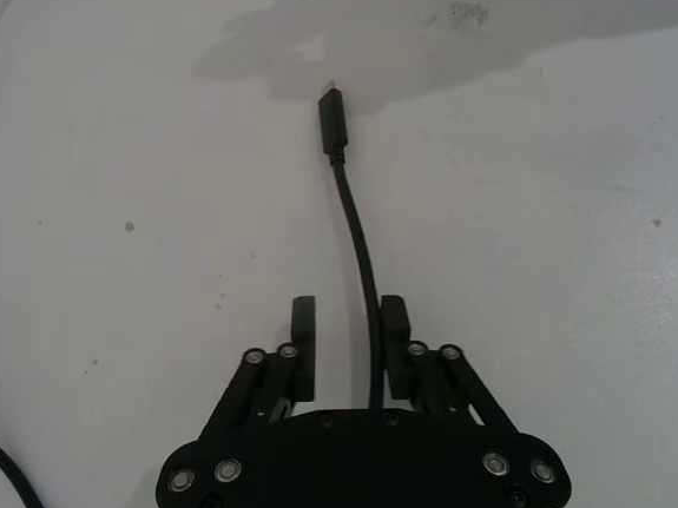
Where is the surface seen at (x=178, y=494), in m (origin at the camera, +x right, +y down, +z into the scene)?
(-0.032, 0.049, 0.094)

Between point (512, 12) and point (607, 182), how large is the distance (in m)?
0.099

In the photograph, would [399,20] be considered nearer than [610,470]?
No

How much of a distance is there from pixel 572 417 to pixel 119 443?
0.157 metres

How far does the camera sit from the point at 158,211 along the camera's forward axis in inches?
8.11

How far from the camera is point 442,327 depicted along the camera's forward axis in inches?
6.45

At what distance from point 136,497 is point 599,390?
161 millimetres

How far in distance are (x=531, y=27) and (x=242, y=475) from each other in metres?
0.220

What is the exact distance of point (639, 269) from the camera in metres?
0.162

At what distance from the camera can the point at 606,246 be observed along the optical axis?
167 mm

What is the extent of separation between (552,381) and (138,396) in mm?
148

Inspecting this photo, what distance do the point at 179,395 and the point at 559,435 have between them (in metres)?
0.132

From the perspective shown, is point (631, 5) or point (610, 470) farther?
point (631, 5)

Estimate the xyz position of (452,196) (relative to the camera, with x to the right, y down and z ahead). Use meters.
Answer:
(0.045, -0.023, 0.184)

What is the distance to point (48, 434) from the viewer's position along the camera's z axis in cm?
17.6

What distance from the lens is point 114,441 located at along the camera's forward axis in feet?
0.561

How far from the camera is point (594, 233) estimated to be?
169 millimetres

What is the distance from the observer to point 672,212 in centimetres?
16.8

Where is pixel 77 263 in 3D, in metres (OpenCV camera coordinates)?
(-0.115, 0.004, 0.202)

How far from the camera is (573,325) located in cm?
15.7
